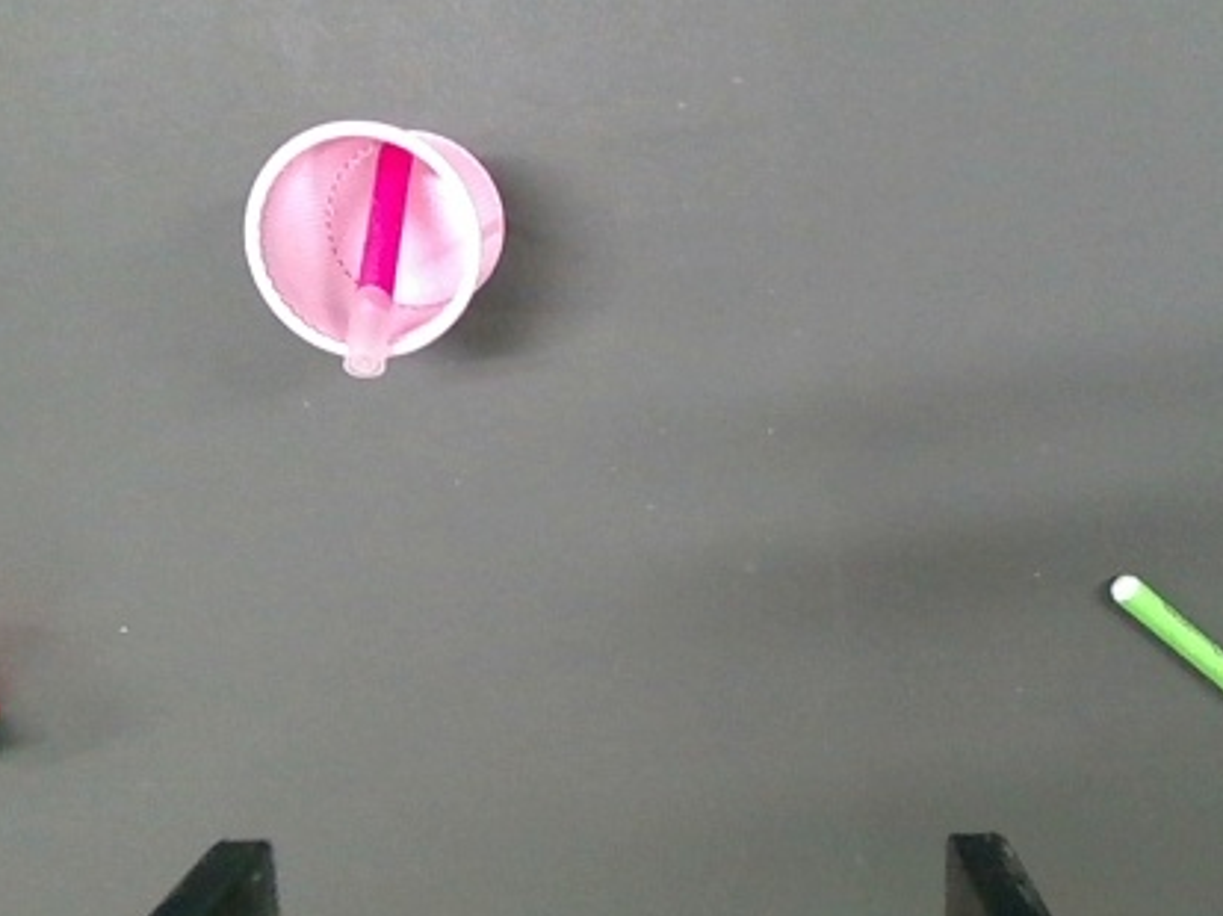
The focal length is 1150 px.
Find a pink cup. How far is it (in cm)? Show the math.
Pixel: (314, 208)
Edges: (298, 331), (436, 136)
Size in the image = sqrt((436 - 298)**2 + (331 - 136)**2) = 239 px
Physical size ~ 9.4 cm
Distance from the camera = focal length * physical size / size in the image = 1150 * 9.4 / 239 = 45.2 cm
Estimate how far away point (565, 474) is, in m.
0.568
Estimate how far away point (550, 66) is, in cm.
51.3
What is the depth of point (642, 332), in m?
0.549
